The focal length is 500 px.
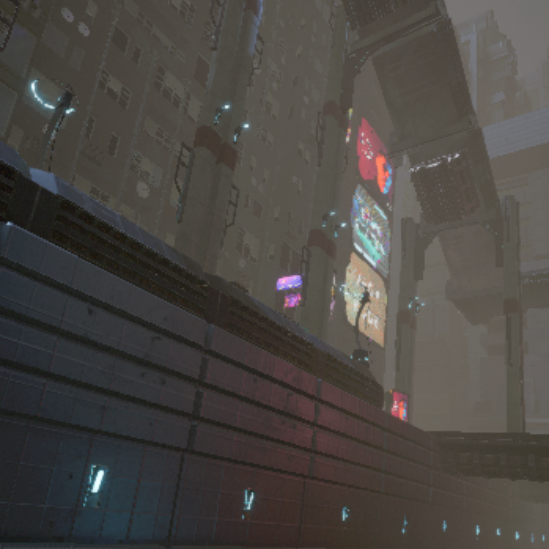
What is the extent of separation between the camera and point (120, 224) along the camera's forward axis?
1334 cm

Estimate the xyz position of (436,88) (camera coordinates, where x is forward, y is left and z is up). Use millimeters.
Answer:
(34441, -10374, 11652)

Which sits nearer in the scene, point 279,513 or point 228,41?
point 279,513

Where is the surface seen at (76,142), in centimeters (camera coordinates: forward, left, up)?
(2516, 957, 620)

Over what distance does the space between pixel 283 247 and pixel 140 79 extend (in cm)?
1361

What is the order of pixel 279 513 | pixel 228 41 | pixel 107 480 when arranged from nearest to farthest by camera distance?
pixel 107 480 → pixel 279 513 → pixel 228 41

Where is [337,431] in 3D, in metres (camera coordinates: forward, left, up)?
(18.87, -2.43, -6.13)

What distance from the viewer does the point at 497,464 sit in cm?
2541

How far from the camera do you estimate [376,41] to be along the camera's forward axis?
33.2 metres

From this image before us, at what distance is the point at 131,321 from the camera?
40.2ft

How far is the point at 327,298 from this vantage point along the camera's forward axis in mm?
28626

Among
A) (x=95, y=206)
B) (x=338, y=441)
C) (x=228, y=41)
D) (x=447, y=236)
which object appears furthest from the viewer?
(x=447, y=236)

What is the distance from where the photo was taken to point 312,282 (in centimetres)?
2771

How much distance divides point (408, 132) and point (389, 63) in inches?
181

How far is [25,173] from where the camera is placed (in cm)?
1164

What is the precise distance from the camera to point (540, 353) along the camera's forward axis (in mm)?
52278

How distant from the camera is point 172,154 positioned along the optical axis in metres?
29.8

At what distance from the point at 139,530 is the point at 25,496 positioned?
306cm

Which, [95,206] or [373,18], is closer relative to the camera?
[95,206]

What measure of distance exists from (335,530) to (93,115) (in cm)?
2249

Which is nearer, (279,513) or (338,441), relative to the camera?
(279,513)

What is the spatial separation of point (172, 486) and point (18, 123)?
18.1 meters

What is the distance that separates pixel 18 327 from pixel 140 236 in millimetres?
4751
